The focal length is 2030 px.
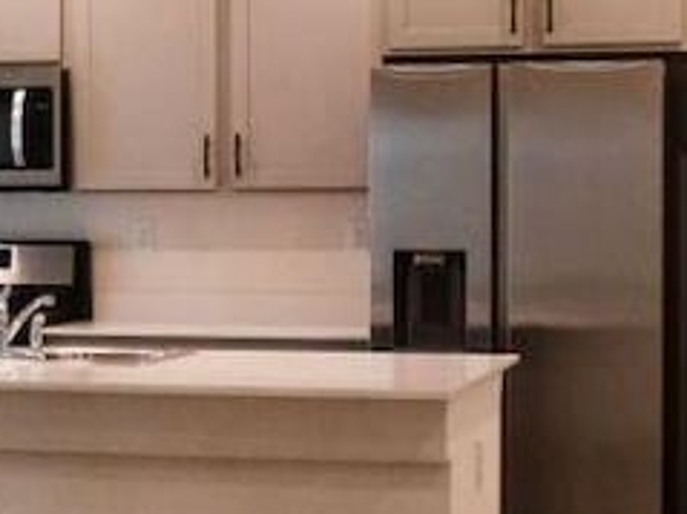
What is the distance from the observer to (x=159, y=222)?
7.11 meters

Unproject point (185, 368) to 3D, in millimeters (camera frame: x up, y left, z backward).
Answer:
(-271, 380, -4884)

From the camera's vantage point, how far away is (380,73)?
20.6ft

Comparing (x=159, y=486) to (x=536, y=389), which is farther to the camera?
(x=536, y=389)

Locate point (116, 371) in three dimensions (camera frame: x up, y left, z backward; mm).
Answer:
(-273, 536, -4777)

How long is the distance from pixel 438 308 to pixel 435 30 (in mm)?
904

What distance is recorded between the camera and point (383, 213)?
6.25m

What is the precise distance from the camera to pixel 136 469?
15.5ft

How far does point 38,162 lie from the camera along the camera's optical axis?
6.79 metres

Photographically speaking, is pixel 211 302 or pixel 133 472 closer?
pixel 133 472

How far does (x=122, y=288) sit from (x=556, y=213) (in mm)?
1742

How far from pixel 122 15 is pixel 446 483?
273 cm

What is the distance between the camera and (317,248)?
698 cm

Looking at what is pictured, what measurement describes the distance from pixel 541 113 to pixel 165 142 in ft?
4.40

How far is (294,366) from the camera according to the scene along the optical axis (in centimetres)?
494

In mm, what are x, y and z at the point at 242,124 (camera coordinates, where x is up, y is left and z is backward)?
(439, 332, -6721)

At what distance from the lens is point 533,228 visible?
20.2ft

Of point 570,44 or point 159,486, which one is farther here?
point 570,44

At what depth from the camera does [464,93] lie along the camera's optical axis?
6200 mm

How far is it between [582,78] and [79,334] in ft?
6.02

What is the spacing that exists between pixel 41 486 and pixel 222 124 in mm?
2238
